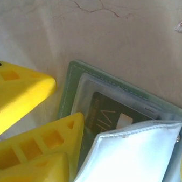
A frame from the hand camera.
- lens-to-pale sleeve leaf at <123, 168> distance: 9.8 centimetres
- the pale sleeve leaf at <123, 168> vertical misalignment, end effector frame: down: 0.6 centimetres
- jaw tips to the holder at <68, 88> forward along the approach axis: 6.6 centimetres
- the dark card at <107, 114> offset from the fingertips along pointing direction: 4.7 centimetres
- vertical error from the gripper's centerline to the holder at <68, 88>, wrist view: up: 0.3 centimetres
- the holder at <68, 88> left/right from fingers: left: 3.9 centimetres
